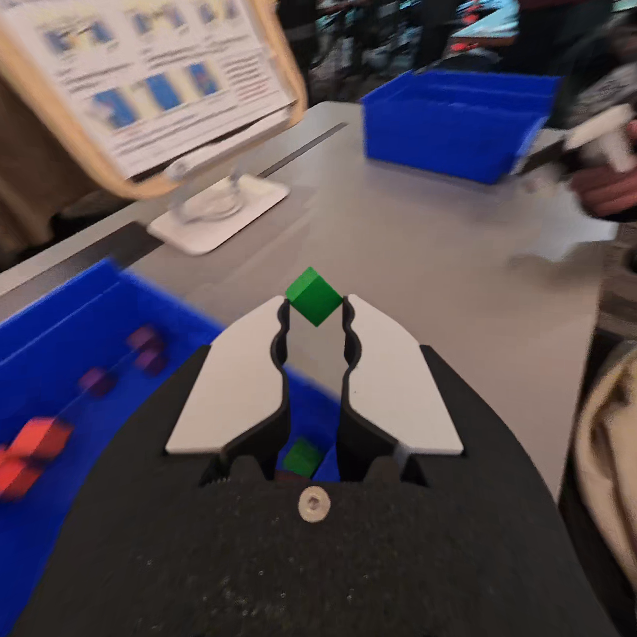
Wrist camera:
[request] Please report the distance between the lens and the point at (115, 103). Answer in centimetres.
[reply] 28.2
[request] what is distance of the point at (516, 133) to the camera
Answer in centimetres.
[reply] 39.8
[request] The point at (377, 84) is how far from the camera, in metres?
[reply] 3.293
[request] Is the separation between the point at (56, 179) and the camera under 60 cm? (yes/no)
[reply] No
